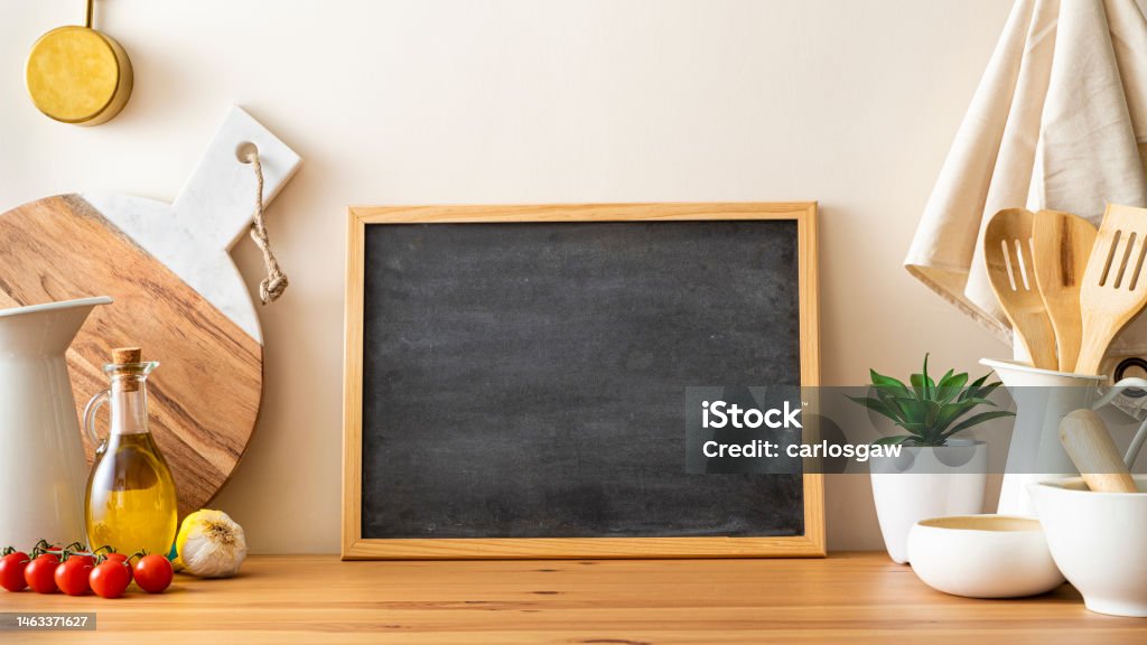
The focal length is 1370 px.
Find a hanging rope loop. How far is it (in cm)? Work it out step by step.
Pixel: (263, 241)
Opposite edges: (251, 146), (274, 301)
Size in pixels = √((274 - 251)² + (301 - 146)²) = 157 px
Real size ≈ 14.0 cm
Depth = focal length × real size / size in pixels = 1370 × 14.0 / 157 = 122.2 cm
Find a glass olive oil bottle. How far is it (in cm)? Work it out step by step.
Pixel: (128, 467)
Opposite edges: (123, 348), (134, 552)
Size in pixels = √((134 - 123)² + (552 - 348)²) = 204 px
Real size ≈ 16.7 cm
Depth = focal length × real size / size in pixels = 1370 × 16.7 / 204 = 112.2 cm
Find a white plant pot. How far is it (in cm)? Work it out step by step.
Pixel: (926, 488)
Opposite edges: (877, 517), (987, 451)
Size in pixels = √((987 - 877)² + (517 - 451)²) = 128 px
Real size ≈ 10.6 cm
Depth = focal length × real size / size in pixels = 1370 × 10.6 / 128 = 113.5 cm
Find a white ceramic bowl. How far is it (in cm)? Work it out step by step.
Pixel: (984, 555)
Opposite edges: (908, 548), (1059, 570)
Size in pixels = √((1059 - 908)² + (570 - 548)²) = 153 px
Real size ≈ 11.4 cm
Depth = focal length × real size / size in pixels = 1370 × 11.4 / 153 = 102.1 cm
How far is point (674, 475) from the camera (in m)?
1.219
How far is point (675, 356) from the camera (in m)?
1.231
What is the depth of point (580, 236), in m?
1.244
